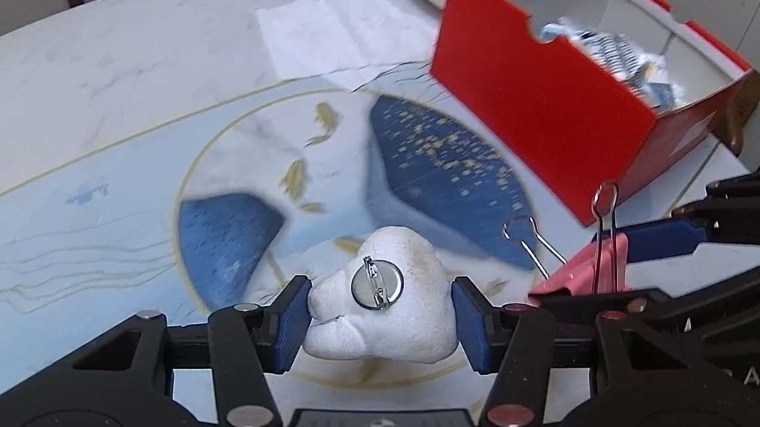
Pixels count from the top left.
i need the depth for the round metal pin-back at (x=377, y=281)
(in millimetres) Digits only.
147
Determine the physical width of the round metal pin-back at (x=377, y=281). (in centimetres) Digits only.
1.7
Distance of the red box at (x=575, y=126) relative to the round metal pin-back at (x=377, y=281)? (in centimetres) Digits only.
20.6
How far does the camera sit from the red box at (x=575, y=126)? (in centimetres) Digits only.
28.5
